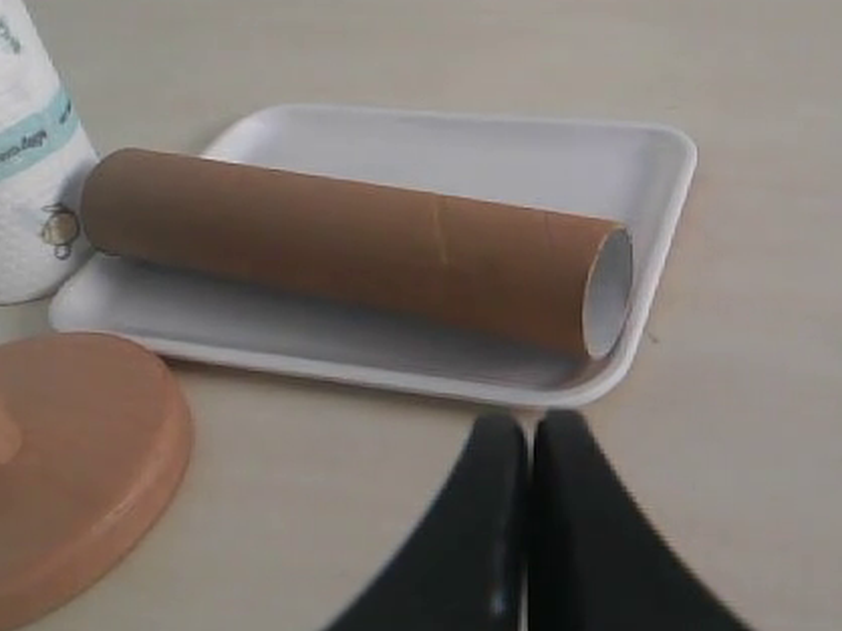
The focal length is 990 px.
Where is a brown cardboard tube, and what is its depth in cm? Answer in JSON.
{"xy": [542, 279], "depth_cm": 35.3}
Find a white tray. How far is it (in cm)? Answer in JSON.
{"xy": [617, 170], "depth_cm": 49.3}
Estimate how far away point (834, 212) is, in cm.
44.8
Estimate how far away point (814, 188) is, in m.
0.465
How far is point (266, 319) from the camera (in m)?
0.433
